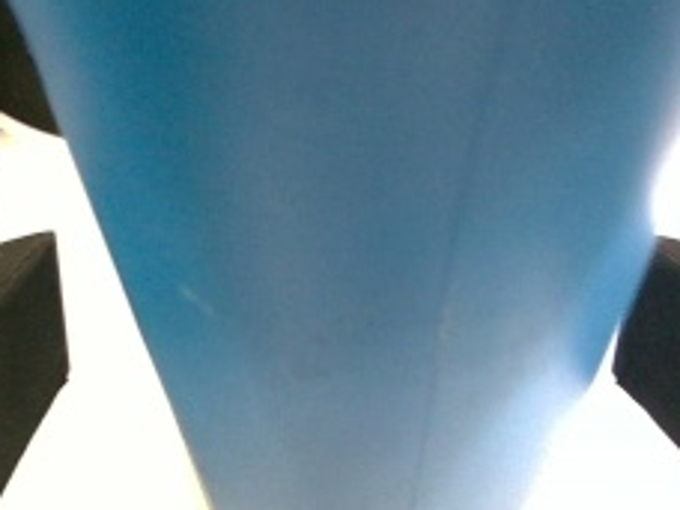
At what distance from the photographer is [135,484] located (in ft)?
0.597

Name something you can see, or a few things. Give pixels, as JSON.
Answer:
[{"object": "blue bottle", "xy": [365, 168]}]

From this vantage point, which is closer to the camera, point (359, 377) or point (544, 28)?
point (544, 28)

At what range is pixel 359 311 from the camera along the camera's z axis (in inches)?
3.01

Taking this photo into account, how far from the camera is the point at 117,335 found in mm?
213

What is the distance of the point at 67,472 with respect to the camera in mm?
182

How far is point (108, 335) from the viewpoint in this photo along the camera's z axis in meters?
0.212

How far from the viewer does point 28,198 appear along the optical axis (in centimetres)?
25.0

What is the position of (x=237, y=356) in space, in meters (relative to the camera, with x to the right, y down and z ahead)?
(-0.013, 0.013, 0.083)

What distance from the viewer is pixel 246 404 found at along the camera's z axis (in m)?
0.091

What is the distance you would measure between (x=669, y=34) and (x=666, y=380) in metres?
0.044

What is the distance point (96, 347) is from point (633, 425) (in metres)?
0.170

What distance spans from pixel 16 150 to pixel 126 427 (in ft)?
0.477

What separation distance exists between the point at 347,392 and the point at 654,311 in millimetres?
41

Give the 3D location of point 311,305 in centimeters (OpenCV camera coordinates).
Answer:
(-0.3, 0.6, 7.6)

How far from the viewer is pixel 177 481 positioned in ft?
0.602
